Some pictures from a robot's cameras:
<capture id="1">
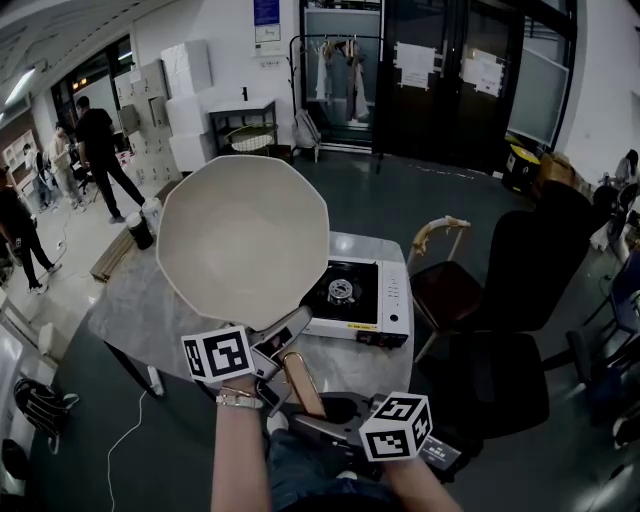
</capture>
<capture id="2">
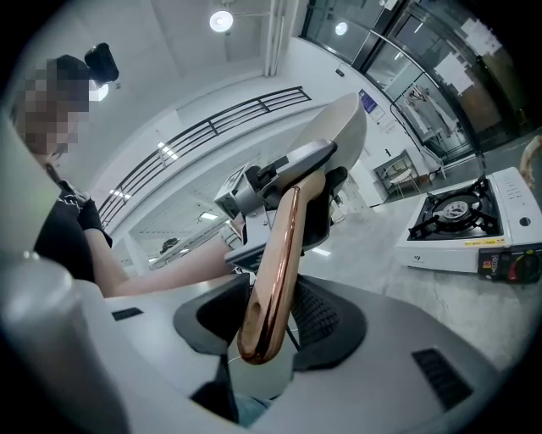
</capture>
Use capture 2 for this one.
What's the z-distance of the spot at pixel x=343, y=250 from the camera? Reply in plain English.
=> Roughly 0.53 meters from the viewpoint.
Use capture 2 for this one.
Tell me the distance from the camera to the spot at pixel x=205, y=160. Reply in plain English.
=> The spot at pixel x=205, y=160 sits about 1.97 meters away.
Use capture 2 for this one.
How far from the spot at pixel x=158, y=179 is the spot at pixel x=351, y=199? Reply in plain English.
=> Around 4.25 meters.
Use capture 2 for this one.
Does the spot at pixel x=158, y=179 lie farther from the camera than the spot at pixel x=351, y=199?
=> no
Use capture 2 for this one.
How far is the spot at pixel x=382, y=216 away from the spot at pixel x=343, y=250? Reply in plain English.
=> Roughly 0.28 meters.
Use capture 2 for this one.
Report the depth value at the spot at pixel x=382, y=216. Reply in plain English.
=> 0.53 meters.
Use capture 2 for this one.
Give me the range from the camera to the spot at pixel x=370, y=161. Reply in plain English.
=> 2.23 meters from the camera.
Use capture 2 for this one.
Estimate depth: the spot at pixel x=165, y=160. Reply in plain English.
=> It's roughly 2.05 meters from the lens.
